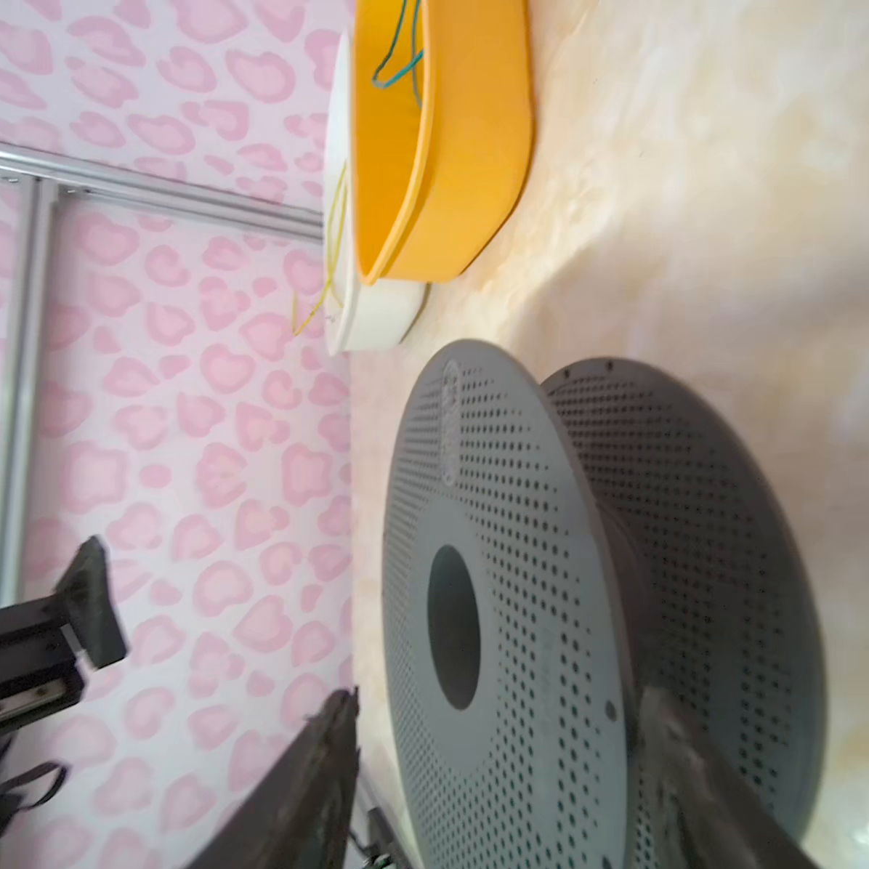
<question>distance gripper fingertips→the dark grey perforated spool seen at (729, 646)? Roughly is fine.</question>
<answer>roughly 3in</answer>
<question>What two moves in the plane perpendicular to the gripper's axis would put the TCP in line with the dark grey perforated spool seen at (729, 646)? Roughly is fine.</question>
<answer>right by 3in and down by 1in</answer>
